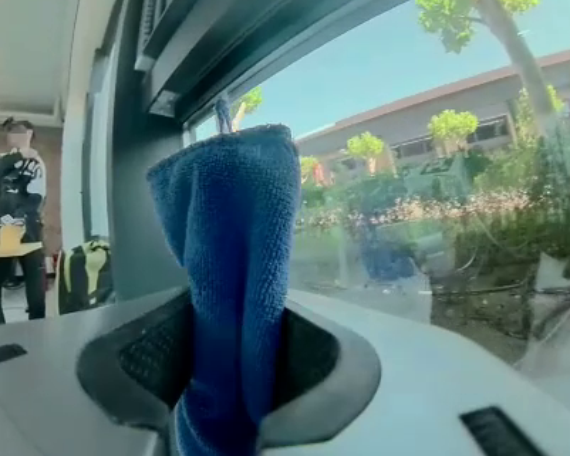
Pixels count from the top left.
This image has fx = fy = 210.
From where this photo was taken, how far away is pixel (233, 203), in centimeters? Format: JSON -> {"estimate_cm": 7.5}
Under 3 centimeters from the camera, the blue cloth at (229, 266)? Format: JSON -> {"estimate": false}
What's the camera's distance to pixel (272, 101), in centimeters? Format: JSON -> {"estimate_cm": 23.3}
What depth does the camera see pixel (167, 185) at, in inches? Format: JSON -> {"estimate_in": 3.4}
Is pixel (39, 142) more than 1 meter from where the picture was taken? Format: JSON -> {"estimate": true}
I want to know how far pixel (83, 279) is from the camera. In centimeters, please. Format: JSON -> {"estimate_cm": 56.4}
